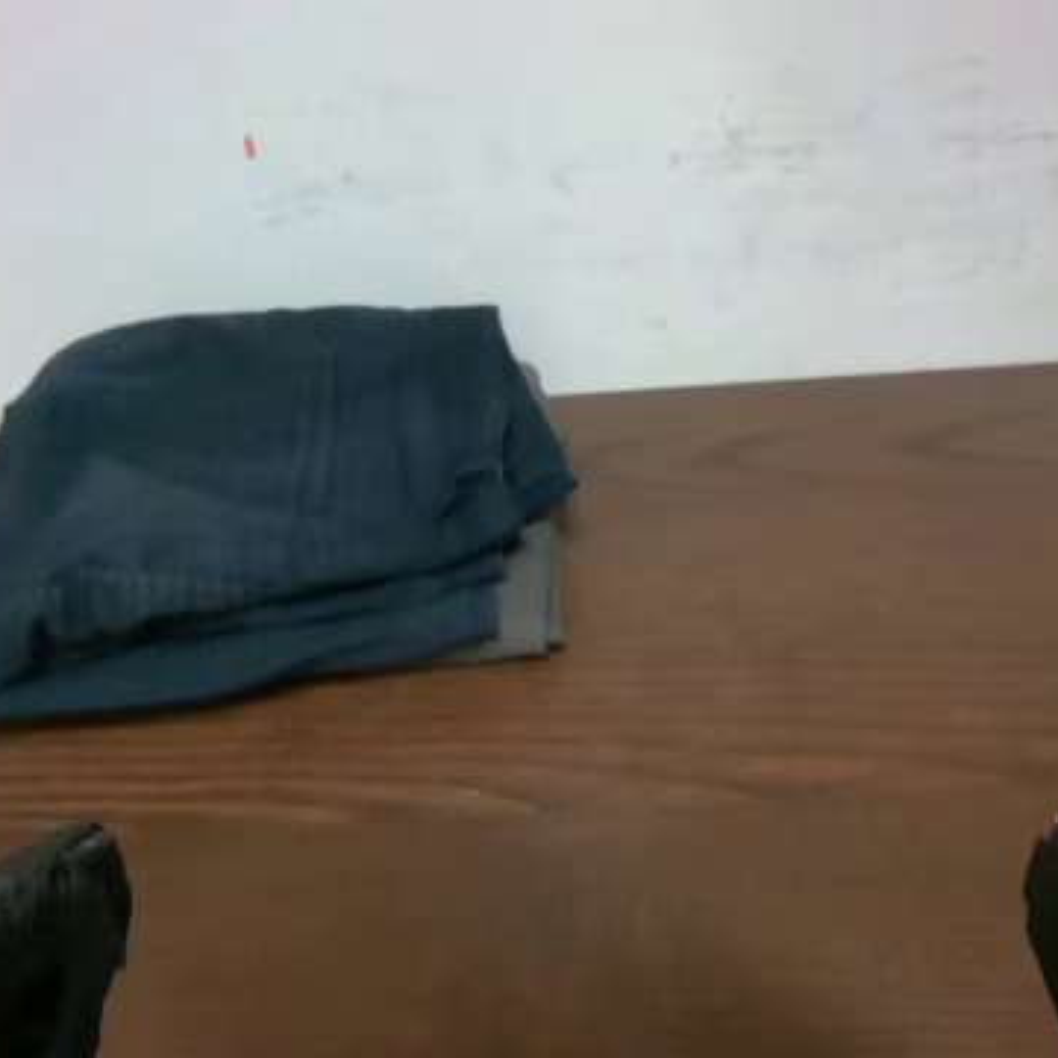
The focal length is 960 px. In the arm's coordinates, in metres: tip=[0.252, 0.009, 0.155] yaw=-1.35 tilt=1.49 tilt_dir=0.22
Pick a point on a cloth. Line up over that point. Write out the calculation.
Cloth: pixel (268, 474)
Spot straight below the gripper: below the image
Gap right in the image: about -0.146 m
Gap up in the image: about 0.320 m
Image right, in the arm's axes = (cos(yaw), sin(yaw)) = (cos(-1.35), sin(-1.35)) = (0.219, -0.976)
Image up, in the arm's axes = (-sin(yaw), cos(yaw)) = (0.976, 0.219)
Move = gap right * image right + gap up * image up = -0.146 * (0.219, -0.976) + 0.320 * (0.976, 0.219) = (0.280, 0.213) m
Target = tip + move = (0.252, 0.009) + (0.280, 0.213) = (0.532, 0.222) m
Distance to move = sqrt(0.280^2 + 0.213^2) = 0.352 m
Lined up before moving (within 0.02 m)? 0.352 >= 0.02, so no
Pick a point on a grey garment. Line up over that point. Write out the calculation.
Grey garment: pixel (530, 633)
Spot straight below the gripper: below the image
Gap right in the image: about -0.027 m
Gap up in the image: about 0.245 m
Image right, in the arm's axes = (cos(yaw), sin(yaw)) = (cos(-1.35), sin(-1.35)) = (0.219, -0.976)
Image up, in the arm's axes = (-sin(yaw), cos(yaw)) = (0.976, 0.219)
Move = gap right * image right + gap up * image up = -0.027 * (0.219, -0.976) + 0.245 * (0.976, 0.219) = (0.233, 0.080) m
Target = tip + move = (0.252, 0.009) + (0.233, 0.080) = (0.485, 0.089) m
Distance to move = sqrt(0.233^2 + 0.080^2) = 0.246 m
Lined up before moving (within 0.02 m)? 0.246 >= 0.02, so no
